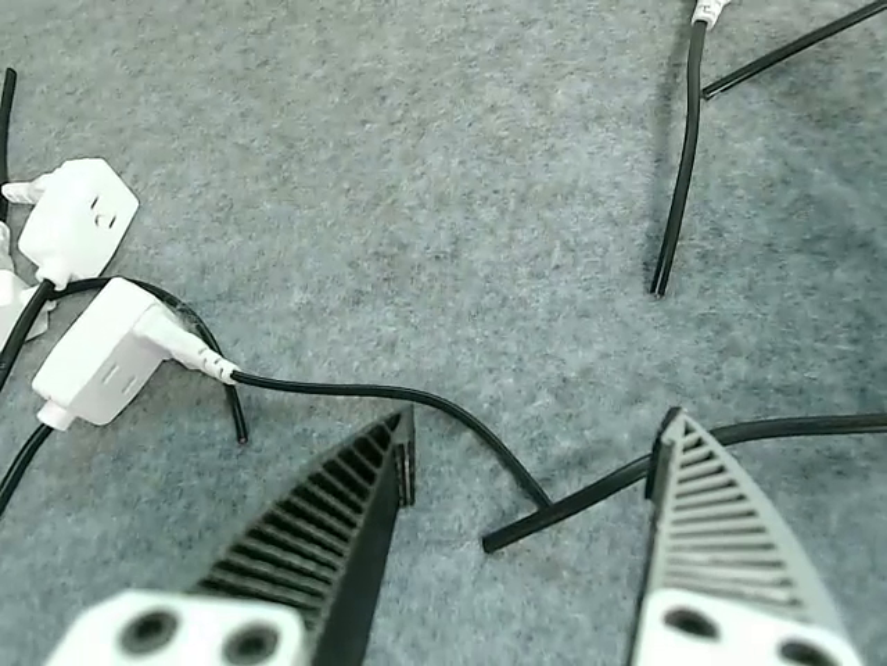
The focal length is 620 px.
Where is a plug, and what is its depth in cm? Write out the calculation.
Location: (121, 339)
Opposite edges: (93, 423), (179, 322)
Span in pixels = √((179 − 93)² + (423 − 322)²) = 133 px
Actual span ≈ 4.7 cm
Depth = focal length × actual span ÷ span in pixels = 620 × 4.7 ÷ 133 = 21.9 cm
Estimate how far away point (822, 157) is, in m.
0.227
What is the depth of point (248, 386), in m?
0.230
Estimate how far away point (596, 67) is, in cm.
26.7
